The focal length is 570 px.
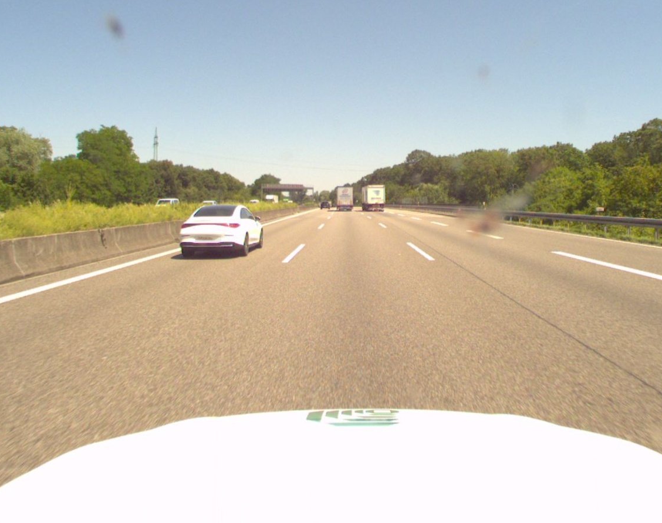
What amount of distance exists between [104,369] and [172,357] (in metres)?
0.64

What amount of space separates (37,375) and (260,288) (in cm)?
512

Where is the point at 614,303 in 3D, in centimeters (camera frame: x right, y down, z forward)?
(409, 56, 821)

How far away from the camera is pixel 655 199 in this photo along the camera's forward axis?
2689 centimetres

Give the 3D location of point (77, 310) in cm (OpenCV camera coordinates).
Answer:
(-360, 66, 833)

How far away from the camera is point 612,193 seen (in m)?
28.1

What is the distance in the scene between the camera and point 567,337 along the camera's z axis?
20.5 ft

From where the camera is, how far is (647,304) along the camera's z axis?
8.01 m

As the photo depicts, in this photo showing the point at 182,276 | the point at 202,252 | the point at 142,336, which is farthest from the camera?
the point at 202,252

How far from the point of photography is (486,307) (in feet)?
26.4

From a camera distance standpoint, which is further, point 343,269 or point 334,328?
point 343,269

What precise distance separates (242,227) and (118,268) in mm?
3378

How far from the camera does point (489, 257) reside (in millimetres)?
14834

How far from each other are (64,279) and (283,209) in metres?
50.7

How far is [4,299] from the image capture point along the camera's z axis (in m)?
9.55

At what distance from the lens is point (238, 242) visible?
49.7 ft

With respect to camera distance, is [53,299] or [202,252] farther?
[202,252]

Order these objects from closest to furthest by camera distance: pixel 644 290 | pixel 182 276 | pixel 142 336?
pixel 142 336
pixel 644 290
pixel 182 276

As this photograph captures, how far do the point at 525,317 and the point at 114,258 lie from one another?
1286 centimetres

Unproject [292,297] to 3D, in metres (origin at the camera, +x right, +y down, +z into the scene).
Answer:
(-0.59, 0.53, 9.10)

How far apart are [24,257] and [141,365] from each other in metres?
8.57

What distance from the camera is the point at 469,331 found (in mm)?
6653

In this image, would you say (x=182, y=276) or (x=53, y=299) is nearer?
(x=53, y=299)
